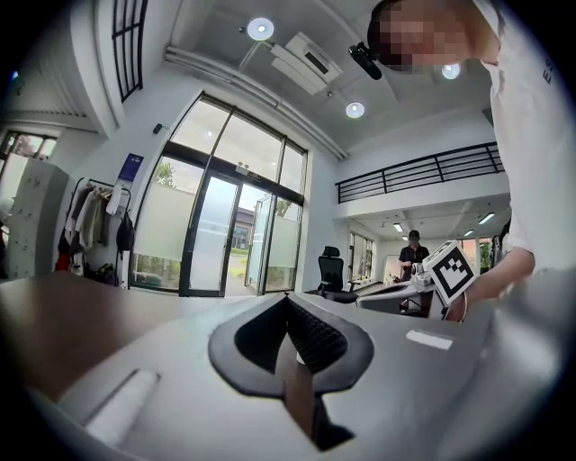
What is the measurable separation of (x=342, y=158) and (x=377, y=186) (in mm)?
1822

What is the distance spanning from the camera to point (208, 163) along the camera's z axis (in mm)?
2257

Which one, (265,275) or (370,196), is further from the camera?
(370,196)

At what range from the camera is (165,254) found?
1.80 meters

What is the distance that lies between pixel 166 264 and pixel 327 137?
5.02m

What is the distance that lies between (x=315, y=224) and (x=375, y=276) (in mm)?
5226

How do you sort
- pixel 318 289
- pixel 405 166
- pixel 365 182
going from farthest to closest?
pixel 365 182 → pixel 405 166 → pixel 318 289

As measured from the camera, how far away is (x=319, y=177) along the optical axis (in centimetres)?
392.6

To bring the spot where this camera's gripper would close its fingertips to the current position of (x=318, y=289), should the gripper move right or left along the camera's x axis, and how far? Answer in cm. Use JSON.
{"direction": "right", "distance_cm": 47.9}

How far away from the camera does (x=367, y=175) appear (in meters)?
3.60

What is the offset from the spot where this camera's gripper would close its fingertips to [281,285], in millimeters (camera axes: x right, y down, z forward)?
(-168, 1371, 3104)

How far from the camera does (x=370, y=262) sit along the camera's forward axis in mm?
6357

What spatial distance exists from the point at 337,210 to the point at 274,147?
106.00 inches

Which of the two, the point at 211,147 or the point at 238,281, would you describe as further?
the point at 238,281

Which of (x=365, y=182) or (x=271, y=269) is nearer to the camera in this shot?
(x=271, y=269)

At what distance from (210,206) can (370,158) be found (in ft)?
15.16

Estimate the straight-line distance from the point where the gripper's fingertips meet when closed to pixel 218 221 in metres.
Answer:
2.67

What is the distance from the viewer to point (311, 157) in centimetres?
388.6

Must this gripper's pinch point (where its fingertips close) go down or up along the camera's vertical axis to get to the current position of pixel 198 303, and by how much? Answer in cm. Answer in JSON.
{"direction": "down", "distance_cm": 29.8}

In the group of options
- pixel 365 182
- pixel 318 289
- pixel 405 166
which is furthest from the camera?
pixel 365 182

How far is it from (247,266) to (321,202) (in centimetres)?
270.3

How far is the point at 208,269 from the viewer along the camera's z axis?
2.24m

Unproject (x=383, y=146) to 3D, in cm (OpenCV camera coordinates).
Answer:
(293.8, -251.7, 327.6)

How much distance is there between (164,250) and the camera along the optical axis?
179.8cm

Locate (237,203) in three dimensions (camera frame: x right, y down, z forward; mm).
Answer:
(-1029, -500, 2652)

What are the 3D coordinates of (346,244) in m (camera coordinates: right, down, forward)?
(2.120, 0.575, 4.626)

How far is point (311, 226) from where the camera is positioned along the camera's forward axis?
3.56 meters
